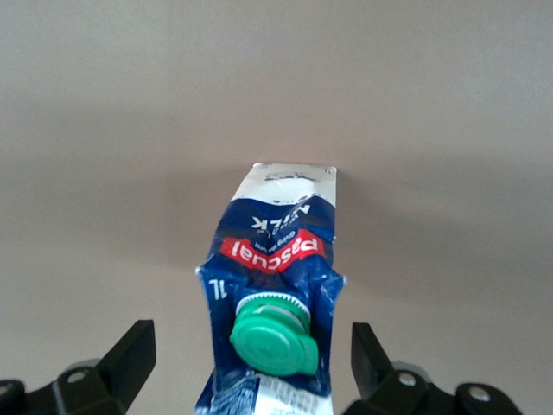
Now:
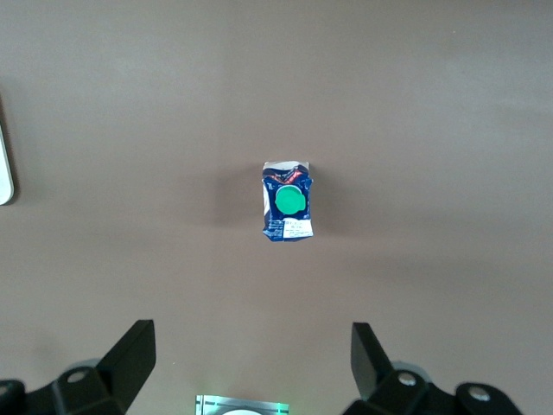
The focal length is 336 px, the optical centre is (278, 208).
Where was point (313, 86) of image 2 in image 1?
[356, 11]
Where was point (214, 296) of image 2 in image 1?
[173, 365]
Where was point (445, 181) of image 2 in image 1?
out of view
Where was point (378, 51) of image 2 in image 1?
out of view
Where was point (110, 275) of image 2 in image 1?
[15, 322]
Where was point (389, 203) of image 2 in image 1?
[481, 250]
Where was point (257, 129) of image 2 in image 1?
[239, 100]
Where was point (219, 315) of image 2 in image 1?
[181, 388]
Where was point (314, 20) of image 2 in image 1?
out of view
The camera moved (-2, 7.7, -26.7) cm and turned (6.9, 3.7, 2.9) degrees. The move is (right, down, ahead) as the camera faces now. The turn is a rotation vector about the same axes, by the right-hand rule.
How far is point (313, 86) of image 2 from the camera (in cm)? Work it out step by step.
In image 1: (356, 11)
Lens distortion: small
With the camera's turn undone = (356, 11) rotated by (-6.9, -3.7, -2.9) degrees = (321, 61)
Parallax in y = 61 - 86 = -25 px
Pixels from centre = 61 - 208 = -147 px
Depth = (focal length · move down - pixels from centre · move ahead) / parallax = (336 · 7.7 - (-147) · (-26.7)) / (-25) = (2587.2 - 3924.9) / (-25) = -1337.7 / (-25) = 53.5 cm
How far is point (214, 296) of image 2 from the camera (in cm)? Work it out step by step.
In image 1: (173, 365)
Lens distortion: small
With the camera's turn undone = (173, 365) rotated by (-6.9, -3.7, -2.9) degrees = (150, 428)
Parallax in y = 428 - 296 = 132 px
Pixels from centre = 428 - 208 = 220 px
Depth = (focal length · move down - pixels from centre · move ahead) / parallax = (336 · 7.7 - 220 · (-26.7)) / 132 = (2587.2 - (-5874)) / 132 = 8461.2 / 132 = 64.1 cm
